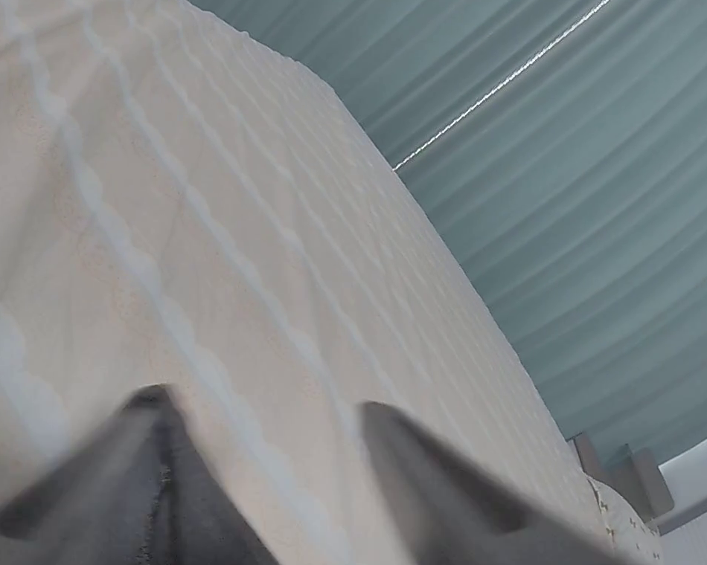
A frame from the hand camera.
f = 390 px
1. Give the depth of the spot at x=376, y=78 relative to the camera. In centimetres, please. Answer in JSON.
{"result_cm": 125.7}
2. Give the depth of the spot at x=447, y=364 relative to the camera. In centimetres, please. Answer in JSON.
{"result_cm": 48.9}
3. Give the depth of the spot at x=222, y=423 relative to the camera. In centimetres, please. Answer in JSON.
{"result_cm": 16.1}
4. Give the depth of the spot at x=458, y=21 relative to the camera. In centimetres, please. Answer in JSON.
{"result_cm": 113.5}
